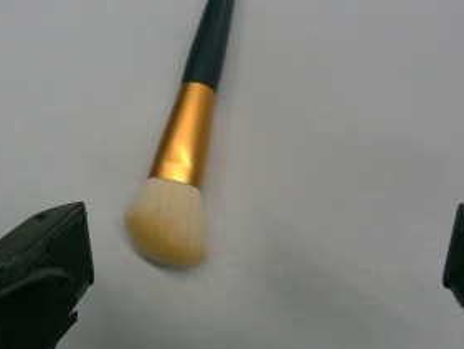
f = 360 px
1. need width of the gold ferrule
About 1.9 centimetres.
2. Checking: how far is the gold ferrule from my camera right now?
About 14.8 centimetres.
